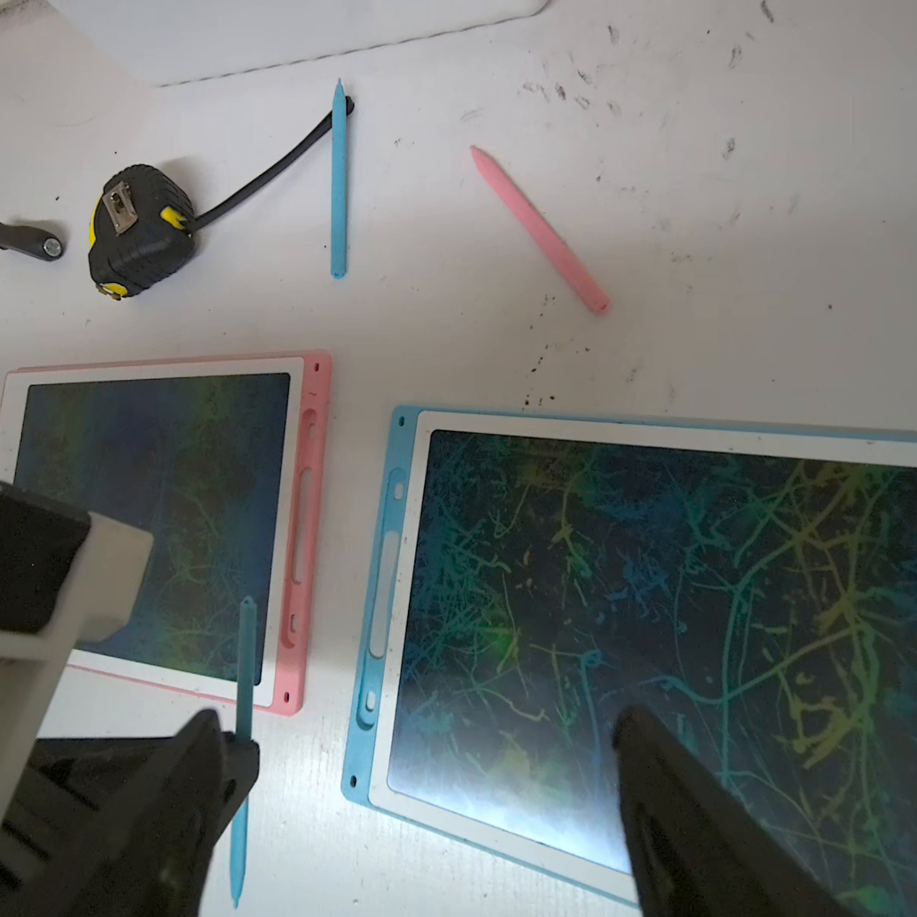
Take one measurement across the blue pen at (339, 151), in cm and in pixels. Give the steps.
Physical size ≈ 11.8 cm
Edges: (338, 278), (340, 82)
Apparent size = √((340 - 338)² + (278 - 82)²) = 196 px
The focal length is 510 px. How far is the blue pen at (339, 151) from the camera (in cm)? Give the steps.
Depth = focal length × physical size / apparent size = 510 × 11.8 / 196 = 30.7 cm
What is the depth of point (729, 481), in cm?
21.6
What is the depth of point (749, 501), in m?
0.212
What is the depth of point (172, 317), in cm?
34.7
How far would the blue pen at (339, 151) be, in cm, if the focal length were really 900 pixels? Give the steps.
Depth = focal length × physical size / apparent size = 900 × 11.8 / 196 = 54.2 cm
